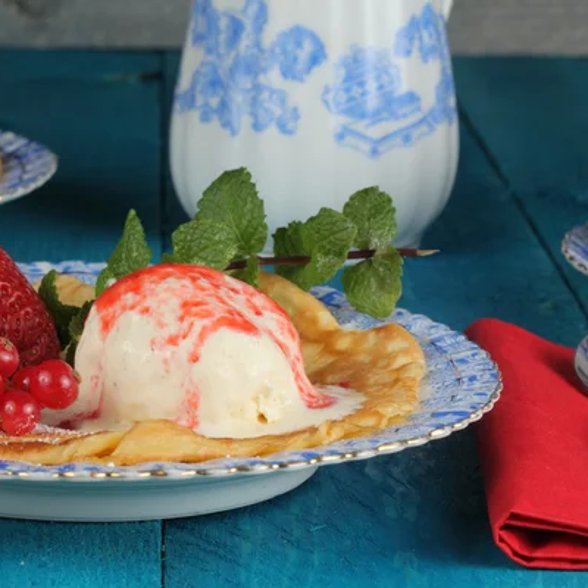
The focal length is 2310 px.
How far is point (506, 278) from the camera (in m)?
0.817
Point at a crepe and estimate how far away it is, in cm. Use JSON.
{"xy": [138, 444], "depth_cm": 55.5}
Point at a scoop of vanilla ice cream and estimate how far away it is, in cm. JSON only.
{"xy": [190, 359], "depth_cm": 59.0}
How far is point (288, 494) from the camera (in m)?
0.605
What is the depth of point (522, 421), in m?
0.620
